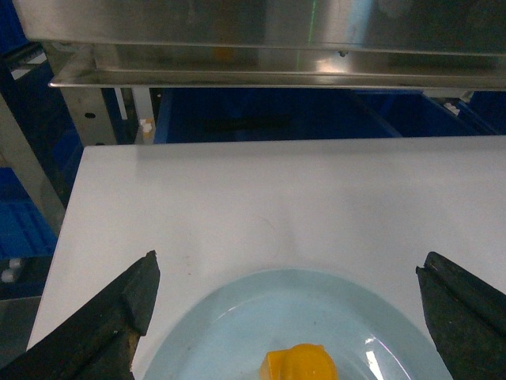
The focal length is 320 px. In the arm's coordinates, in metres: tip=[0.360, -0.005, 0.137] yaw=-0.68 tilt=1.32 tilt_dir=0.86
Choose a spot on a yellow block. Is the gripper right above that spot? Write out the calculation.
Yellow block: pixel (300, 363)
Spot straight below the gripper: (263, 357)
Offset right in the image: about 0.016 m
Offset up in the image: about -0.007 m
Image right, in the arm's axes = (cos(yaw), sin(yaw)) = (cos(-0.68), sin(-0.68)) = (0.778, -0.629)
Image up, in the arm's axes = (-sin(yaw), cos(yaw)) = (0.629, 0.778)
Move = offset right * image right + offset up * image up = 0.016 * (0.778, -0.629) + (-0.007) * (0.629, 0.778) = (0.008, -0.016) m
New position = tip + move = (0.360, -0.005) + (0.008, -0.016) = (0.368, -0.021) m
Distance to move = sqrt(0.008^2 + (-0.016)^2) = 0.018 m
Lined up (within 0.02 m)? 0.018 < 0.02, so yes
